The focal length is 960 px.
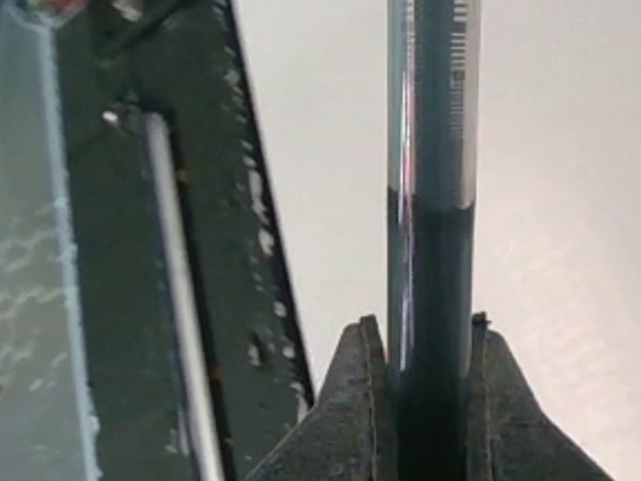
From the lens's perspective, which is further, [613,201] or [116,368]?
[116,368]

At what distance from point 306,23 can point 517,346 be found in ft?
0.579

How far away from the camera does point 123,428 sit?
0.431 metres

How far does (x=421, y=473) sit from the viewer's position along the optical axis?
3.52 inches

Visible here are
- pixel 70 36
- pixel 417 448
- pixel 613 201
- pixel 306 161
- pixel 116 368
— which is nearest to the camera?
pixel 417 448

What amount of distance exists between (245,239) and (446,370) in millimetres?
304

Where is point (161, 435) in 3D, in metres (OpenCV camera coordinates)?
(-0.065, 0.082, 0.415)

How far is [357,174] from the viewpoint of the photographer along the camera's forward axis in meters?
0.376

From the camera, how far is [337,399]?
10.9 centimetres

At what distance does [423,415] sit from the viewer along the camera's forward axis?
0.105m

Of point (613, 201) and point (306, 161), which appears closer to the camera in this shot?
point (613, 201)

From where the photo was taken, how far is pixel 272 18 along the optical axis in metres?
0.428

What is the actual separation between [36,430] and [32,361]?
1.37 inches

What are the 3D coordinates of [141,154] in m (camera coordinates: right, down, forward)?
(-0.082, -0.040, 0.463)

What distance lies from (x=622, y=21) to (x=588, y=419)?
13.2 cm

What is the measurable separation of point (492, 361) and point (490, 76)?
0.235 meters

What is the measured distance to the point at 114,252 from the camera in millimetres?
461

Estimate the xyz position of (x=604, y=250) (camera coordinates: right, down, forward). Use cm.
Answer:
(9.1, 0.3, 29.9)

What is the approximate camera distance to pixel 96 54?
19.59 inches

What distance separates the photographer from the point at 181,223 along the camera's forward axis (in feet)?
1.442

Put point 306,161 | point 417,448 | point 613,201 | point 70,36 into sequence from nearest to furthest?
1. point 417,448
2. point 613,201
3. point 306,161
4. point 70,36

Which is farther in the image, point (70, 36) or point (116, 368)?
point (70, 36)

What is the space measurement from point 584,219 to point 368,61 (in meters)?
0.121
